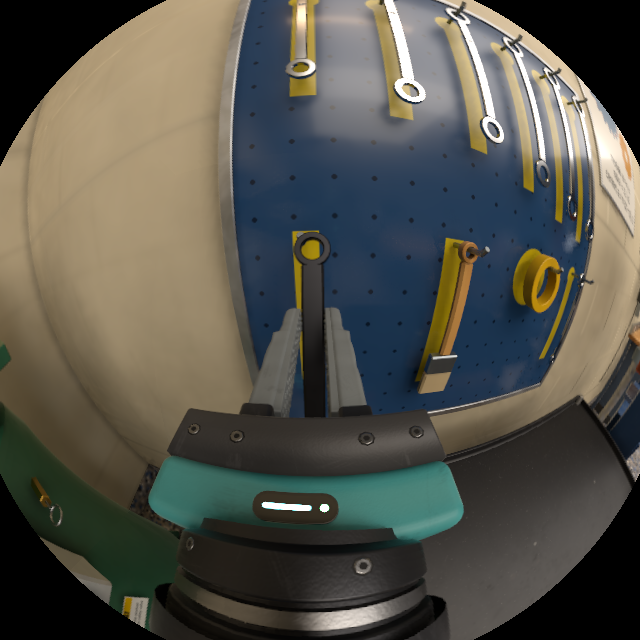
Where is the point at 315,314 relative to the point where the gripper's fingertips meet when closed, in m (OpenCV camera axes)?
(0.002, -0.002, -0.004)

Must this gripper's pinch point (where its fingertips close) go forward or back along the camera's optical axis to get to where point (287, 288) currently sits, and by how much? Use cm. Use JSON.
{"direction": "forward", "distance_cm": 11.4}

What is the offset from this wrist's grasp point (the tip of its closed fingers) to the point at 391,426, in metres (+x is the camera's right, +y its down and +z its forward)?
(0.026, 0.033, -0.113)

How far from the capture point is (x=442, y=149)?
0.608ft

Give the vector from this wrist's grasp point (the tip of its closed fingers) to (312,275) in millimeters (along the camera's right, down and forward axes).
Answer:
(0, -33, -4)

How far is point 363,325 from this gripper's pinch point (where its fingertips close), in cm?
15.6

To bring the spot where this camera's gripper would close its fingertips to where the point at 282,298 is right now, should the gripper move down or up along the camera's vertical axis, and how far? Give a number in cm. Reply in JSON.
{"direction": "up", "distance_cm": 2.8}

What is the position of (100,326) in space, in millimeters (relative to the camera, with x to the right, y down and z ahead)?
(-562, 17, 340)

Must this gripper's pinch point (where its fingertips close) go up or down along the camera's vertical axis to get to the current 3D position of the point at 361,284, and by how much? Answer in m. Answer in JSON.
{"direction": "up", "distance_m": 0.045}

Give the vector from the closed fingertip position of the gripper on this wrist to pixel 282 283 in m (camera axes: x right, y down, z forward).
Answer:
(-0.045, -0.047, 0.111)

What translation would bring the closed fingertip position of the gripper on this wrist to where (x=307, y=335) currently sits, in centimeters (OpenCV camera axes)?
(-0.4, 1.4, -0.3)

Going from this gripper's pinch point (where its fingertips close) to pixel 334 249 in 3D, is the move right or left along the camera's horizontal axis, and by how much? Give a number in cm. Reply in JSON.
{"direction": "right", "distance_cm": 2.4}

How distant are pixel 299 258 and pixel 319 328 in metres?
0.057

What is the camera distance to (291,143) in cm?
19.4

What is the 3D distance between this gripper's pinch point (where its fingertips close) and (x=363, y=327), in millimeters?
158

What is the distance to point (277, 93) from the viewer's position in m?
0.156

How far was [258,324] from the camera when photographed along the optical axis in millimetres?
308

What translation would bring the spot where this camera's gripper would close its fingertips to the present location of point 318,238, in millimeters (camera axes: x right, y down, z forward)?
(4, -63, -5)

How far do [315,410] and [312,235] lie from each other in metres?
0.143
